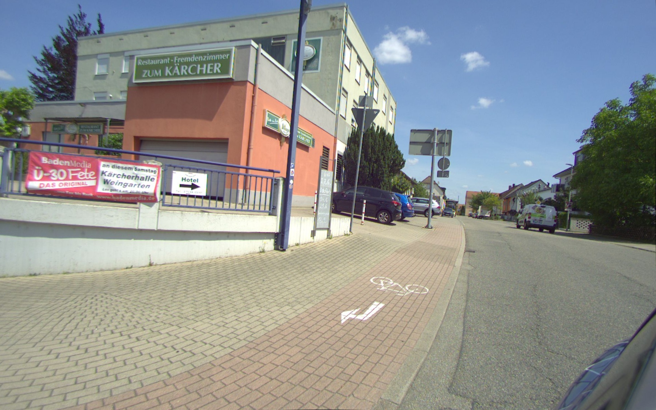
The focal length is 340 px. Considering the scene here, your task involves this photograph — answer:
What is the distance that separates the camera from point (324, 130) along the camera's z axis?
711 inches

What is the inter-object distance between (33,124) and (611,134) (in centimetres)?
3804

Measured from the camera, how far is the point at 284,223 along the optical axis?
7.35m

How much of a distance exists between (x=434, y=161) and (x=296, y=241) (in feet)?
35.7

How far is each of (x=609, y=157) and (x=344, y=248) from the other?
71.7 ft

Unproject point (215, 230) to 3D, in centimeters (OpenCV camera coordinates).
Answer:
(-207, 54, 650)

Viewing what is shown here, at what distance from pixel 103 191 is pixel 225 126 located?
6198 millimetres

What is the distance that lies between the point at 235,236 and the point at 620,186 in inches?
929

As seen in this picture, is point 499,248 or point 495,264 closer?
point 495,264

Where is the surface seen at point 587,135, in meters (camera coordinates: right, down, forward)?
(21.12, -5.07, 27.19)

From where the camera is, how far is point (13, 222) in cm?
566

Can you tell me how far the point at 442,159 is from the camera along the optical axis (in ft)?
54.8

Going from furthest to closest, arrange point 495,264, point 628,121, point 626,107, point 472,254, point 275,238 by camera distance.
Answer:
point 628,121
point 626,107
point 472,254
point 495,264
point 275,238

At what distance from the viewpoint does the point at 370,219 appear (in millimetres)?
15483

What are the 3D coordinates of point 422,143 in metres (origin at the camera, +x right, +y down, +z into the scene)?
(4.97, -2.77, 16.98)

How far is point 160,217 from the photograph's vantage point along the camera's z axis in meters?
6.05

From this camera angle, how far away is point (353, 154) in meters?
20.0

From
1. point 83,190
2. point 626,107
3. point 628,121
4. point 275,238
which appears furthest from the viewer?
point 628,121

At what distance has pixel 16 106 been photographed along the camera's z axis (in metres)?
21.3

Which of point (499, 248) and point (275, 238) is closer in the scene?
point (275, 238)

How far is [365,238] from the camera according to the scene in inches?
363

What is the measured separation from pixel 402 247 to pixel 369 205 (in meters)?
6.23

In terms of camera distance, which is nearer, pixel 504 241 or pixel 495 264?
pixel 495 264
